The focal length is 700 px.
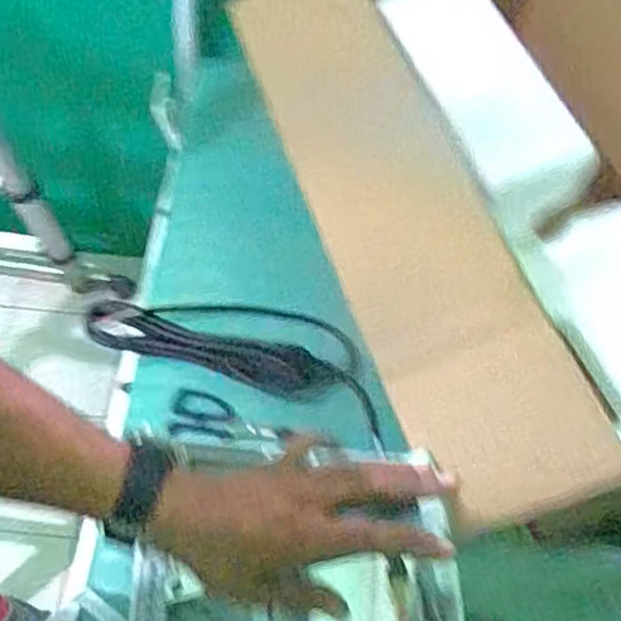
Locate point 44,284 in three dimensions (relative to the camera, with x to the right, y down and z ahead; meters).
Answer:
(-0.717, -0.067, 1.857)

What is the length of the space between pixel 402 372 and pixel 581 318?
372 millimetres

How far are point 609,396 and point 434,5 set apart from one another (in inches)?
21.15

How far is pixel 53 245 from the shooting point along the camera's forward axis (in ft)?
5.73

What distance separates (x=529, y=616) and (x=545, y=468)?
18.5cm

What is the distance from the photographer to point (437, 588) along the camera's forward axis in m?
0.58

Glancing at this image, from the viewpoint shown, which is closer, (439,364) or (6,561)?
(439,364)

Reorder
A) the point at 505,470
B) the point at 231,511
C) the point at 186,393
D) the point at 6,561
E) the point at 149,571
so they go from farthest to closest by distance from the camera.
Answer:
the point at 6,561, the point at 186,393, the point at 505,470, the point at 149,571, the point at 231,511

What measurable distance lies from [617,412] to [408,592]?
0.45m

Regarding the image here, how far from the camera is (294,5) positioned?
1011 millimetres

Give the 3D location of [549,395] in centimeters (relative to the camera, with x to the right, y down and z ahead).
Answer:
(21.7, 8.0, 66.0)

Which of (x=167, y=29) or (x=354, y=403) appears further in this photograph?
(x=167, y=29)

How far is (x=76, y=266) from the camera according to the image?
1.84 m

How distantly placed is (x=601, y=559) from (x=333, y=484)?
46.4cm

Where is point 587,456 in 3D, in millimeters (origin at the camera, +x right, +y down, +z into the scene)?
(242, 130, 633)

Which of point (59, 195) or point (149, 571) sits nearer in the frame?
point (149, 571)

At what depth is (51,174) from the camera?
4.991 ft

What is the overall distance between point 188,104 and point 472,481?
93.9 cm

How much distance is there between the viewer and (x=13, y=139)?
1.43 m

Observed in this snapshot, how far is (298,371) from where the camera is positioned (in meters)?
0.93

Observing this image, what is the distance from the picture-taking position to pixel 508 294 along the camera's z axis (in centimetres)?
69.6

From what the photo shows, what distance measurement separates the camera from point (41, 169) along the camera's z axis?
4.879ft

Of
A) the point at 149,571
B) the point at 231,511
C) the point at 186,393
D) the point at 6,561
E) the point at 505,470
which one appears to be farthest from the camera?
the point at 6,561
